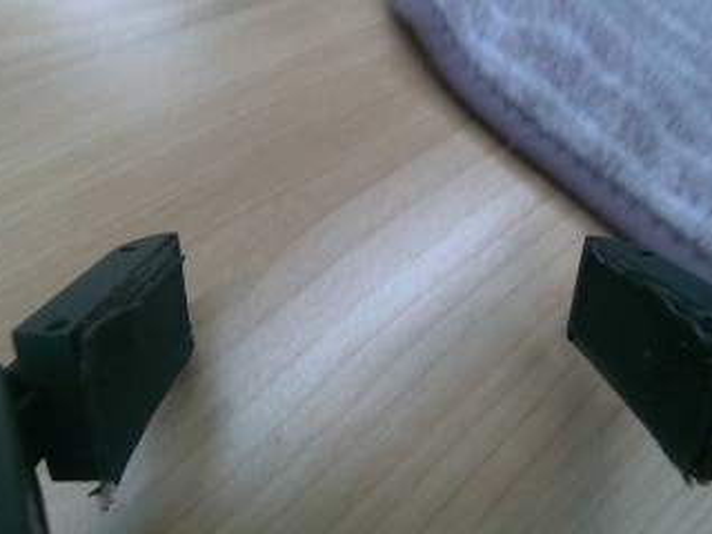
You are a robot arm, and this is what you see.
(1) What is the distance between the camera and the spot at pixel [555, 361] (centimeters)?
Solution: 11.1 centimeters
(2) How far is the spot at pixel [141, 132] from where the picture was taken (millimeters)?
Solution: 132 millimeters
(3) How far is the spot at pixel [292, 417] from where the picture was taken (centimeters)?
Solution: 10.2 centimeters
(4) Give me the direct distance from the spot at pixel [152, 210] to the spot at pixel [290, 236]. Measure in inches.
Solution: 1.4 inches
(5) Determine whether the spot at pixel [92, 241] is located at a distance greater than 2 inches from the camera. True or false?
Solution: true
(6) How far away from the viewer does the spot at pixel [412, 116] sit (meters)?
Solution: 0.141 meters
